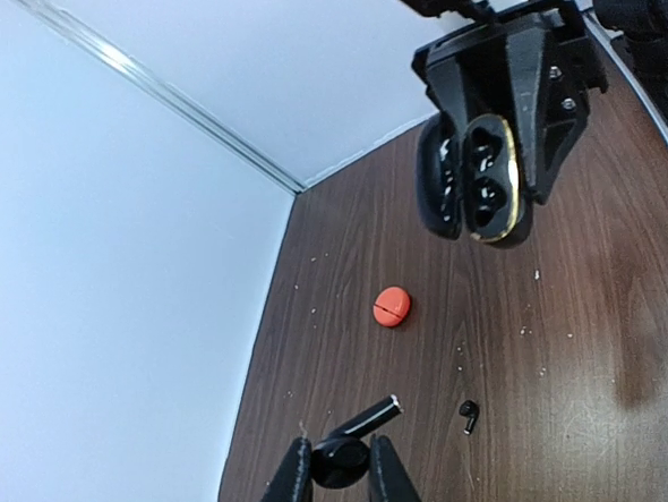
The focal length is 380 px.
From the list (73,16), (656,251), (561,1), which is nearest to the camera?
(561,1)

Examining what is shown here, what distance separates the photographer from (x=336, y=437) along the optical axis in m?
0.092

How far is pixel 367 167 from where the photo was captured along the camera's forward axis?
2.337 feet

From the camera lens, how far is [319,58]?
0.639 meters

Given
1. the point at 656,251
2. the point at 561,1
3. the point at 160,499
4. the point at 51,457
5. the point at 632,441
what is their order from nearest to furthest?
the point at 561,1, the point at 632,441, the point at 656,251, the point at 51,457, the point at 160,499

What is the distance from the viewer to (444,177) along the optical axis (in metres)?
0.140

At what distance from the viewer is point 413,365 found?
1.350 feet

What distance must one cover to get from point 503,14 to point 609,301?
26.3cm

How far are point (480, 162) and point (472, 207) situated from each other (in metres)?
0.019

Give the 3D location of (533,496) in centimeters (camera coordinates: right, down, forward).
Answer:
(16.6, 20.4, 24.1)

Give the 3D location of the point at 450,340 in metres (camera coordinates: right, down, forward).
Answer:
(0.126, 0.097, 0.393)

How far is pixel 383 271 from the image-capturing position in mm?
531

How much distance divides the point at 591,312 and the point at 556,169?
0.211 m

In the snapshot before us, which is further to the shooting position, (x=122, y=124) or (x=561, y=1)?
(x=122, y=124)

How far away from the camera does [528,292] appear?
1.149 ft

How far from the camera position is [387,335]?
0.464 metres

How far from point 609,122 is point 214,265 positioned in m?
0.695

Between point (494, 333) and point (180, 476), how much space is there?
54.3 centimetres

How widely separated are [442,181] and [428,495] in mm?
319

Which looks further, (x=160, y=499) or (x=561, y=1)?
(x=160, y=499)

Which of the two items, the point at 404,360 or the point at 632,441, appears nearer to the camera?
the point at 632,441

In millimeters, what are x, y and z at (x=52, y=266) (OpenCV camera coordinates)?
(-457, 24, 504)

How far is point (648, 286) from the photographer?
255 mm
